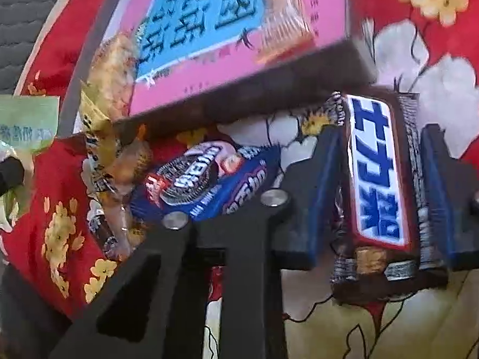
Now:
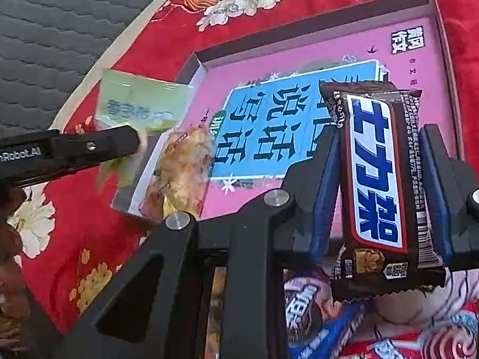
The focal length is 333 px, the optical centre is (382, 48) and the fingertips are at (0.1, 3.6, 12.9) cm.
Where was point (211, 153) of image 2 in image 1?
[135, 55]
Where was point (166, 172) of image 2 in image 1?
[94, 82]
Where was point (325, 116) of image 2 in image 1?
out of view
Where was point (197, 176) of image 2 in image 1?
[120, 78]
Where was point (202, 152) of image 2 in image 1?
[124, 55]
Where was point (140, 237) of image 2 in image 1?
[85, 160]
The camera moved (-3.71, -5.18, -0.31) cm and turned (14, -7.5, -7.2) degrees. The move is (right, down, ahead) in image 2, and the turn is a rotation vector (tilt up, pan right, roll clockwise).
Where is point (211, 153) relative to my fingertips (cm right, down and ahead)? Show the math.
Match in image 1: (135, 55)
Lens distortion: too large to triangulate
Depth: about 25.6 cm
Right of the camera: about -15.1 cm
Down from the camera: about 9.3 cm
From the fingertips = (right, down, depth) - fingertips = (-15.1, 9.3, 25.6) - (0.1, 3.6, 12.9) = (-15.2, 5.7, 12.7) cm
Would the fingertips close on that exact spot? no
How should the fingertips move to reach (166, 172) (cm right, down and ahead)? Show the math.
Match in image 1: (94, 82)
Lens distortion: too large to triangulate
Depth: about 21.9 cm
Right of the camera: about -17.9 cm
Down from the camera: about 10.3 cm
From the fingertips = (right, down, depth) - fingertips = (-17.9, 10.3, 21.9) - (0.1, 3.6, 12.9) = (-18.0, 6.7, 9.0) cm
Would the fingertips close on that exact spot? no
